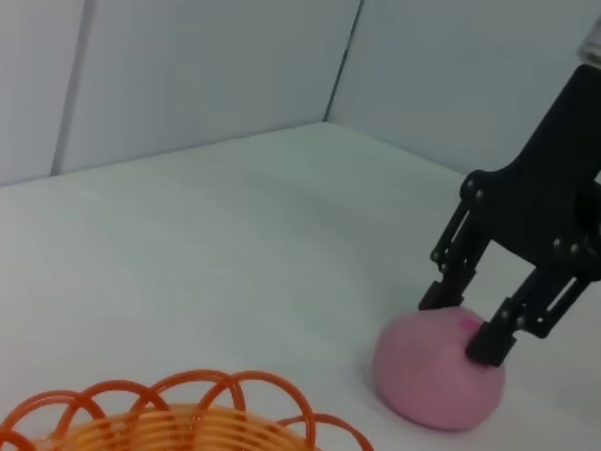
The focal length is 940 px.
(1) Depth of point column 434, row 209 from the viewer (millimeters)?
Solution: I'd say 784 mm.
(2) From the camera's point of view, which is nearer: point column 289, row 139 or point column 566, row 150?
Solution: Point column 566, row 150 is nearer the lens.
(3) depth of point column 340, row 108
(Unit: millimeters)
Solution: It's about 951 mm away.
